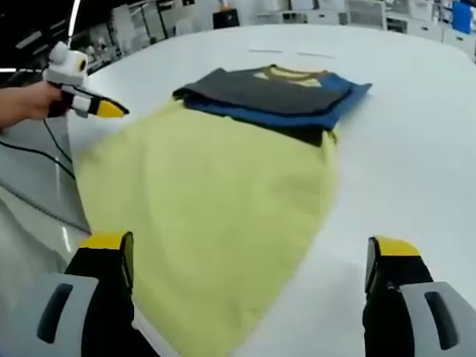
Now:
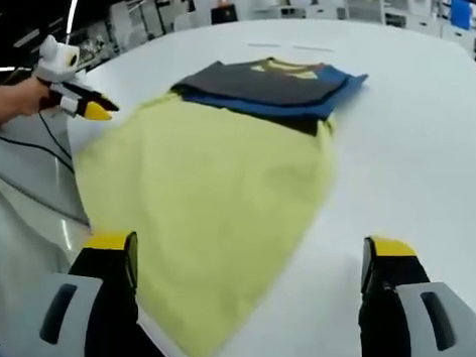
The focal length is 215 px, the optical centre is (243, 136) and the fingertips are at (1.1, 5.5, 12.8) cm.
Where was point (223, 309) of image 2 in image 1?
[227, 319]
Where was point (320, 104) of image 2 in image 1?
[324, 114]
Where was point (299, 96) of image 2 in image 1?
[303, 105]
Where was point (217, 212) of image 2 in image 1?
[221, 221]
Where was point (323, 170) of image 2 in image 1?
[327, 181]
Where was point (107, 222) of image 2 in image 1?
[109, 229]
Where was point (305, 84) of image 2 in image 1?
[308, 92]
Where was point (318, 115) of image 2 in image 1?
[322, 125]
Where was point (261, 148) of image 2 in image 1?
[265, 159]
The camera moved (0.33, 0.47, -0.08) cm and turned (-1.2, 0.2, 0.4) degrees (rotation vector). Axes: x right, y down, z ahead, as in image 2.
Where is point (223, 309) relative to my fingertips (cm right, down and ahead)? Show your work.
Same point in image 1: (227, 319)
Lens distortion: too large to triangulate
Depth ≈ 9.9 cm
Right of the camera ≈ -1.2 cm
Down from the camera ≈ 10.5 cm
Offset = (right, down, depth) − fingertips = (-1.2, 10.5, 9.9) − (1.1, 5.5, 12.8) = (-2.3, 5.0, -2.9) cm
If I closed now, would that point be between the fingertips? no
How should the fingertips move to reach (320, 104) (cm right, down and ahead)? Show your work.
Same point in image 1: (324, 114)
Lens distortion: small
Without the rotation = (324, 114) rotated by (1.2, -0.2, -0.4) degrees = (323, 109)
Parallax in y = 109 − 104 = 5 px, too small to triangulate
Depth ≈ 24.3 cm
Right of the camera ≈ 9.1 cm
Down from the camera ≈ -3.8 cm
Offset = (right, down, depth) − fingertips = (9.1, -3.8, 24.3) − (1.1, 5.5, 12.8) = (8.0, -9.3, 11.5) cm
If I closed now, would that point be between the fingertips? no
